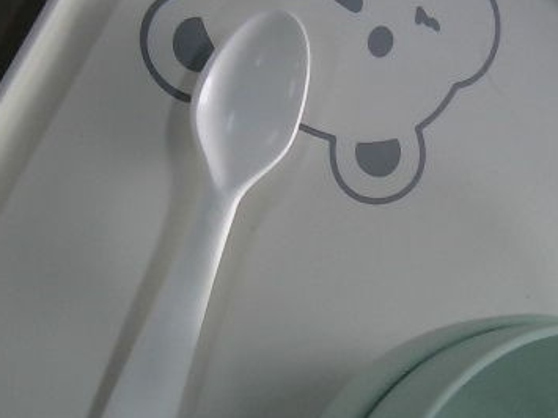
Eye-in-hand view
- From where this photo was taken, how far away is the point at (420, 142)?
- The depth is 24.8 centimeters.
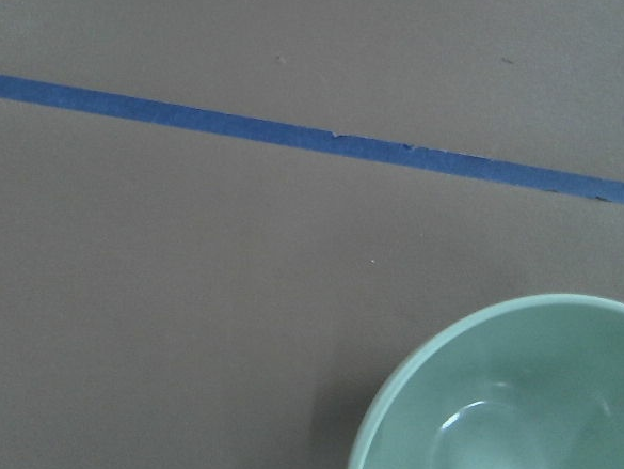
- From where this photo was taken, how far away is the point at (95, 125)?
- The depth is 20.4 centimeters.
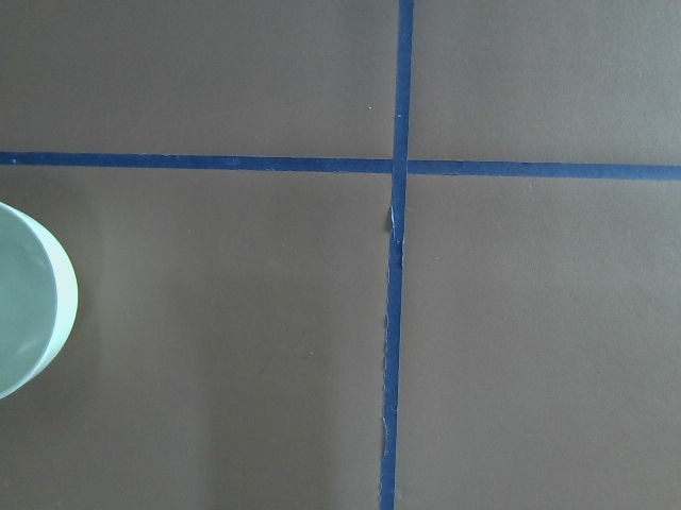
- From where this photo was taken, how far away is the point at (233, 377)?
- The depth is 35.5 centimeters.
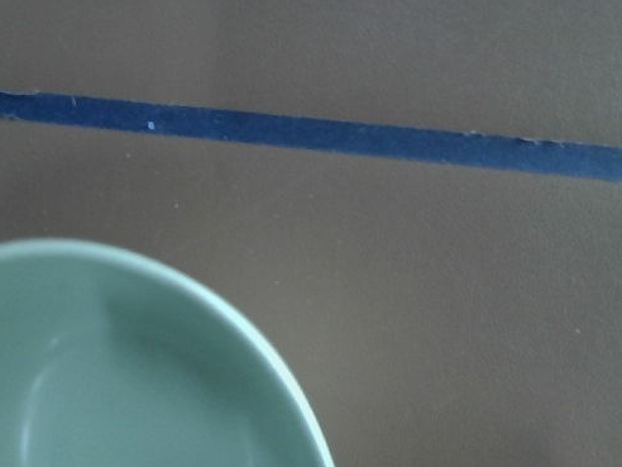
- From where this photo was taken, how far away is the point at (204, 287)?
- The depth is 18.4 centimeters.
